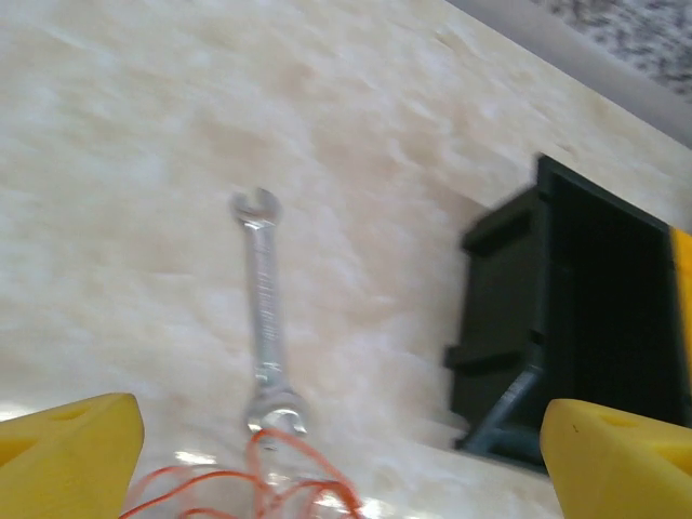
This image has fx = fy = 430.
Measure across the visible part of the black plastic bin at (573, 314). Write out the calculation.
Physical size ≈ 13.3 cm
Edge pixels: (463, 322), (677, 296)
Apparent size = sqrt((677 - 463)^2 + (322 - 296)^2) = 216 px
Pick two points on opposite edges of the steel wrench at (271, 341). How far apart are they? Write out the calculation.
Physical size ≈ 14.2 cm
Edge pixels: (261, 189), (277, 427)
Apparent size = sqrt((277 - 261)^2 + (427 - 189)^2) = 239 px
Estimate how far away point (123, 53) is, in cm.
27.0
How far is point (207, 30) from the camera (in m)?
0.301
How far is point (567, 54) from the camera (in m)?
0.458
